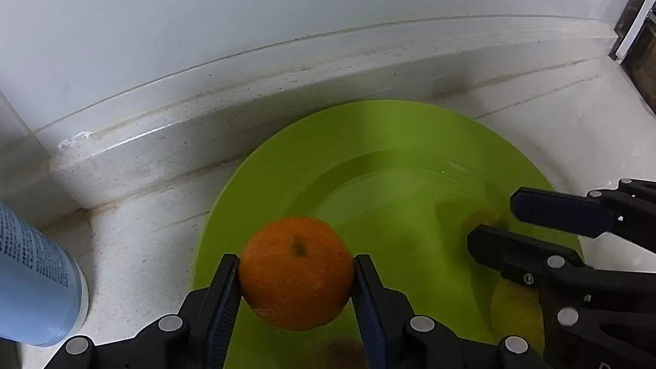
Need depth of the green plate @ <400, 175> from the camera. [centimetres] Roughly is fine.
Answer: roughly 18 centimetres
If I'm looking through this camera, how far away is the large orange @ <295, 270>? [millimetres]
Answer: roughly 92 millimetres
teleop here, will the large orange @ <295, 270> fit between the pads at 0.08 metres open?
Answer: yes
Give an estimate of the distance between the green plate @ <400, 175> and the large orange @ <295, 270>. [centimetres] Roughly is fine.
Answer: roughly 12 centimetres
